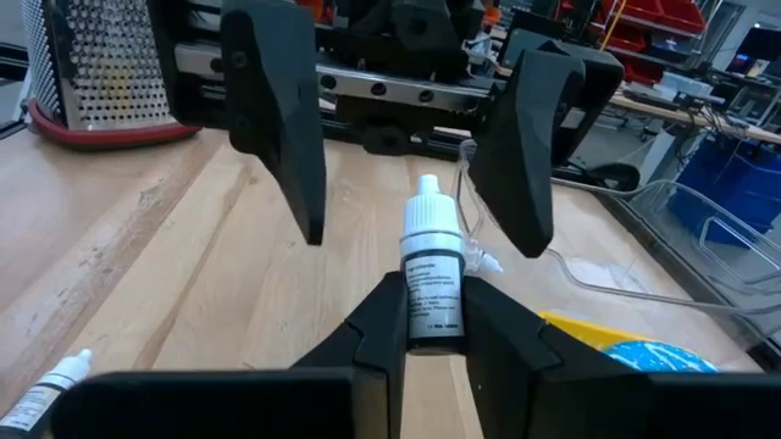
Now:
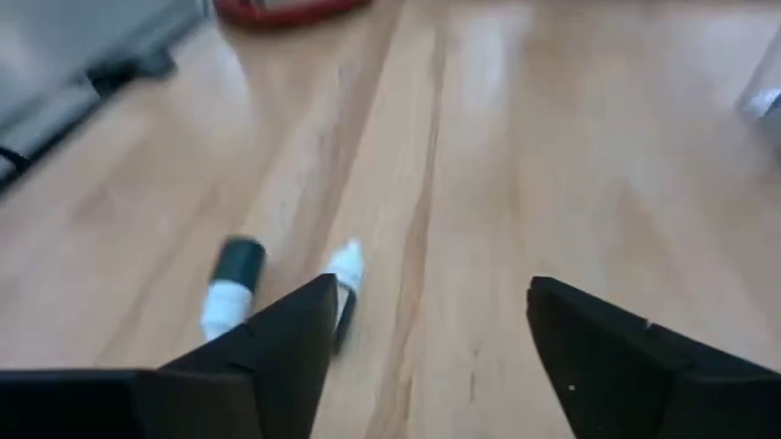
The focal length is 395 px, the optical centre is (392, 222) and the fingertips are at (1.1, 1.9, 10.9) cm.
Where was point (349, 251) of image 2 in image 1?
[80, 357]
